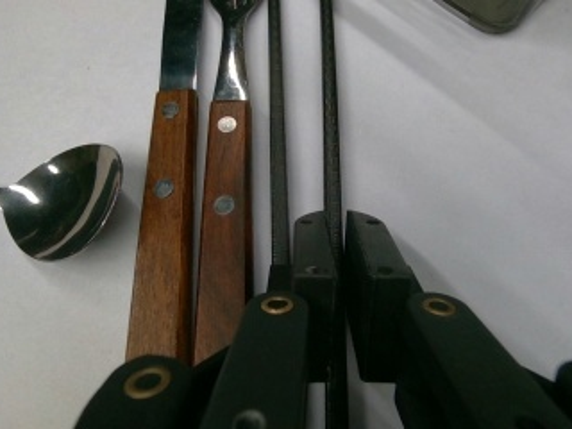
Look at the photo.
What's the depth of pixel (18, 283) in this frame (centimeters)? Looks like 11.5 cm.
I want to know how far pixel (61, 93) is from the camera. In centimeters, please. Maybe 13.8 cm.
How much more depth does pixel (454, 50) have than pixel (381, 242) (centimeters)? It's 5.4 cm deeper.
